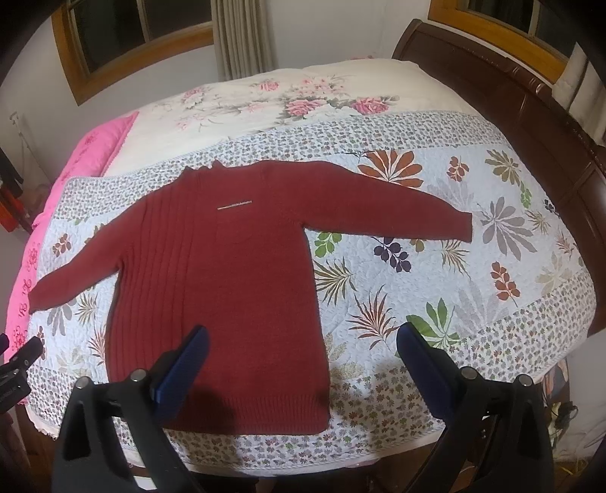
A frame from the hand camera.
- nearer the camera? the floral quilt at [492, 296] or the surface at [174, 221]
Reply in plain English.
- Out of the floral quilt at [492, 296] and the surface at [174, 221], closest to the camera is the floral quilt at [492, 296].
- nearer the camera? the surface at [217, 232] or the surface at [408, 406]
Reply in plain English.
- Out of the surface at [217, 232] and the surface at [408, 406], closest to the camera is the surface at [408, 406].
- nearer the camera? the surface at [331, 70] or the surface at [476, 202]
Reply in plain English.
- Out of the surface at [331, 70] and the surface at [476, 202], closest to the camera is the surface at [476, 202].
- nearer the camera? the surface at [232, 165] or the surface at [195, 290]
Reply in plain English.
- Out of the surface at [232, 165] and the surface at [195, 290], closest to the camera is the surface at [195, 290].
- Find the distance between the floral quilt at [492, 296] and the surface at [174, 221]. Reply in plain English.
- Taking depth into account, the floral quilt at [492, 296] and the surface at [174, 221] are 72.6 cm apart.
